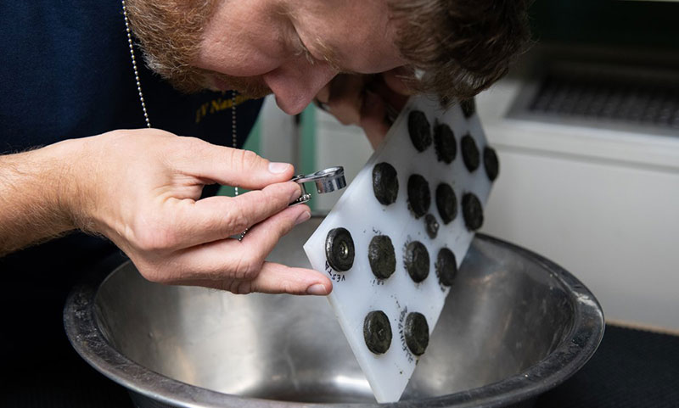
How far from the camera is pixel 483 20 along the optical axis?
533 millimetres

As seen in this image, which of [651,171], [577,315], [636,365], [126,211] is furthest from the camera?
[651,171]

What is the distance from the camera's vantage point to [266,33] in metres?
0.60

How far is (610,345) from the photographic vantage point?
0.81 meters

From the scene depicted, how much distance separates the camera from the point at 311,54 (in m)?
0.61

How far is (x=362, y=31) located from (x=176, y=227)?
0.21 m

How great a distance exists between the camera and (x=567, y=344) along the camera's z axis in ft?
1.79

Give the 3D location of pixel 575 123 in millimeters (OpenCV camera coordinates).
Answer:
(415, -142, 1239)

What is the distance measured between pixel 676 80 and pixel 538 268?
2.77 feet

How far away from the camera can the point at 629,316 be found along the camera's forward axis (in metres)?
1.27

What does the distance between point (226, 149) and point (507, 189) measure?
0.86m

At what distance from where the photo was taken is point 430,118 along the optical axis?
2.46 ft

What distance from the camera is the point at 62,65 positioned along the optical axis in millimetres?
676

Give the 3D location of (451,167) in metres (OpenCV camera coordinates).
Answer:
(0.12, -0.04, 0.76)

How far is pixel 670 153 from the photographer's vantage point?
1150 millimetres

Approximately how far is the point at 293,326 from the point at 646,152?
70cm

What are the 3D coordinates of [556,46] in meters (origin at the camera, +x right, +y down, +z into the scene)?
(0.45, -0.32, 1.45)

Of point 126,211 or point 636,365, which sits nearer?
point 126,211

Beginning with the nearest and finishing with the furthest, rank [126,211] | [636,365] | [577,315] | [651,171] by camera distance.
[126,211]
[577,315]
[636,365]
[651,171]

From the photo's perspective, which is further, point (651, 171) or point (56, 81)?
point (651, 171)

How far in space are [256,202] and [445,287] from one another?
0.27 m

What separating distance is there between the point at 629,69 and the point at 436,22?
40.4 inches

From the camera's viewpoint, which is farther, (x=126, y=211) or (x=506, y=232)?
(x=506, y=232)
